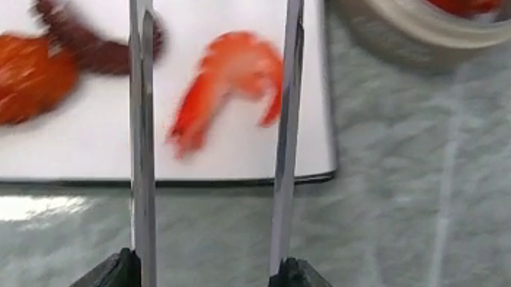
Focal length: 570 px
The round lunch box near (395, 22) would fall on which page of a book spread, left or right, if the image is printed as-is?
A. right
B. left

A

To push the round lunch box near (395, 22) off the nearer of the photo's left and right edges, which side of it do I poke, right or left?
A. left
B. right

A

